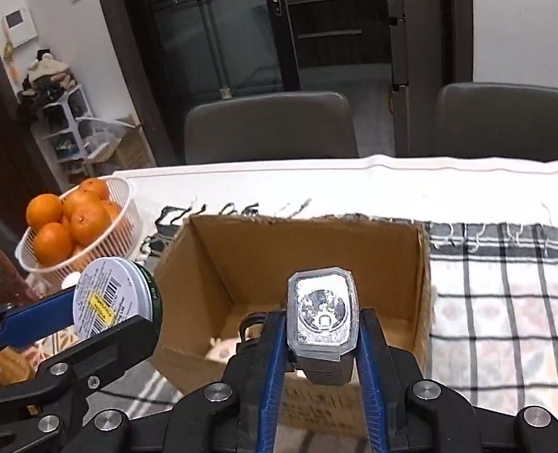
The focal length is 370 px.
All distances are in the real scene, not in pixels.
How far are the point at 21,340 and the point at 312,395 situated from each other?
0.595 ft

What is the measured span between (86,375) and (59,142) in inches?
79.39

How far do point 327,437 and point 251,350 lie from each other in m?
0.28

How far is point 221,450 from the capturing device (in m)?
0.07

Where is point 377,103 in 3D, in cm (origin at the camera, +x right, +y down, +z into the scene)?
(69.3, -88.9, 247.2)

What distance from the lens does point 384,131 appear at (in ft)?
7.10

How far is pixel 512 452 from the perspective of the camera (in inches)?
2.18

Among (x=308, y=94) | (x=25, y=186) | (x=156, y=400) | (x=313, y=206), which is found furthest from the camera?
(x=25, y=186)

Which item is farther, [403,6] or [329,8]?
[329,8]

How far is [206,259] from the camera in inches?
15.66

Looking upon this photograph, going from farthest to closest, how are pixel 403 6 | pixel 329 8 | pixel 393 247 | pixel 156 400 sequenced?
pixel 329 8 → pixel 403 6 → pixel 156 400 → pixel 393 247

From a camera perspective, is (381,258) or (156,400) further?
(156,400)

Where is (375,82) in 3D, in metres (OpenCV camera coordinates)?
(0.773, -1.197, 2.805)

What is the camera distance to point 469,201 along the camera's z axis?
514mm

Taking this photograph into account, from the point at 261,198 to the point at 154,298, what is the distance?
487 millimetres

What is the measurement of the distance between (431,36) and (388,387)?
1.64m

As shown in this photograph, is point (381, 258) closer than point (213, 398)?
No

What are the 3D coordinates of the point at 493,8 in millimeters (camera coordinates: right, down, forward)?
(748, -800, 987)

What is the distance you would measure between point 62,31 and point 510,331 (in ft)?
6.99

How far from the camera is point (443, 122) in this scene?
63.2 centimetres

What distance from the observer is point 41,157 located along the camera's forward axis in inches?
68.10

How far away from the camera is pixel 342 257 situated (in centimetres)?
34.0

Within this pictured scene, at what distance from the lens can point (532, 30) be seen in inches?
38.72
